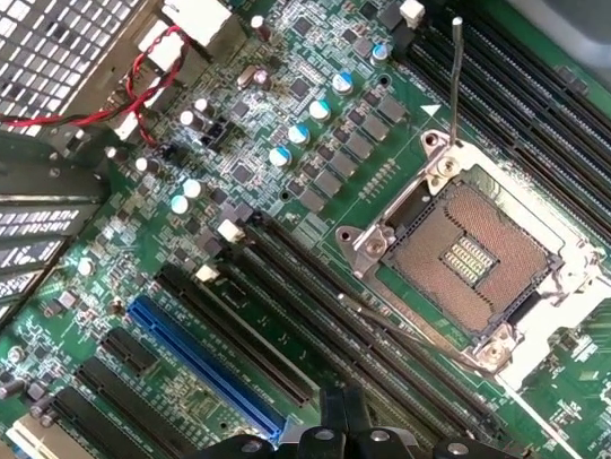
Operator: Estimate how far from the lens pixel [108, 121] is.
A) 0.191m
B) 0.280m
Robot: A) 0.191m
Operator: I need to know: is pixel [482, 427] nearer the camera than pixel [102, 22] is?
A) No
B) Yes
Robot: A) No
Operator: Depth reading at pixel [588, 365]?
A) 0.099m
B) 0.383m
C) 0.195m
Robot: C) 0.195m
